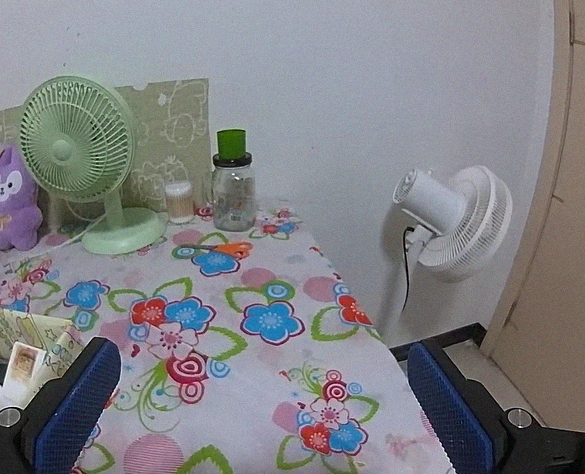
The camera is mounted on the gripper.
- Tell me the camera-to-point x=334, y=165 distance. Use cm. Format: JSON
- {"result_cm": 82.1}
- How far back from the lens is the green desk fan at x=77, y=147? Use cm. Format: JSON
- {"result_cm": 44.3}
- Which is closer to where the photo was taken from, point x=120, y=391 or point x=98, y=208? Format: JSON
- {"result": "point x=120, y=391"}
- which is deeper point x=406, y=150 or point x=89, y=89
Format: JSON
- {"result": "point x=406, y=150"}
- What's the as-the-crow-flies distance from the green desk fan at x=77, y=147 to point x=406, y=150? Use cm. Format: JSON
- {"result_cm": 73.5}
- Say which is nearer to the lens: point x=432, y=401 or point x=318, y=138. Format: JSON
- {"result": "point x=432, y=401"}
